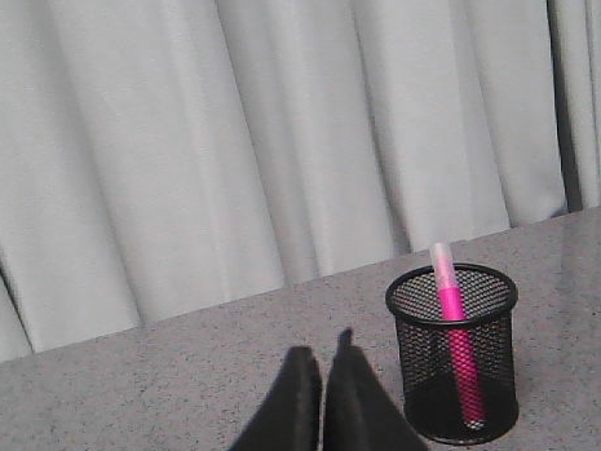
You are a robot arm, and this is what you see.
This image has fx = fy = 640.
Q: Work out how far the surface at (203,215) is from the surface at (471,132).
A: The actual distance between the surface at (203,215) and the surface at (471,132) is close to 30.8cm.
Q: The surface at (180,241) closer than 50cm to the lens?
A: No
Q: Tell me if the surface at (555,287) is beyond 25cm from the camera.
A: Yes
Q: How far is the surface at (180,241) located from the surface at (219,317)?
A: The distance of the surface at (180,241) from the surface at (219,317) is about 9.2cm.
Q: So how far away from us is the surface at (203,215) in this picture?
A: Relative to the camera, the surface at (203,215) sits at a depth of 66.3cm.
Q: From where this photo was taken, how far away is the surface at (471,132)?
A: The surface at (471,132) appears at a camera distance of 70.4cm.
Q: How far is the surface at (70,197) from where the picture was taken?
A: The surface at (70,197) has a depth from the camera of 61.6cm.
